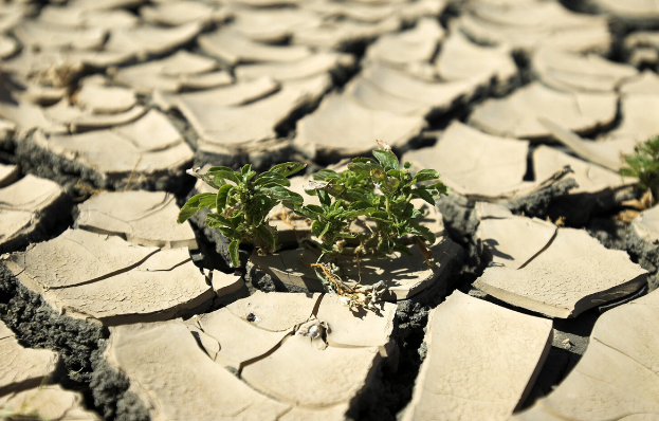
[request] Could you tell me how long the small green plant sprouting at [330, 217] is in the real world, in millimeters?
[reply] 161 millimeters
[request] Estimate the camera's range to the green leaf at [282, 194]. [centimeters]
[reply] 49.4 centimeters
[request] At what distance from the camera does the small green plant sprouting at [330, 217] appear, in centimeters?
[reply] 50.3 centimeters
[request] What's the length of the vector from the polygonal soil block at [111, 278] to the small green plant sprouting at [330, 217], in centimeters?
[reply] 13.9 centimeters
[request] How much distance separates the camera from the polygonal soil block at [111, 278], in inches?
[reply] 20.0 inches
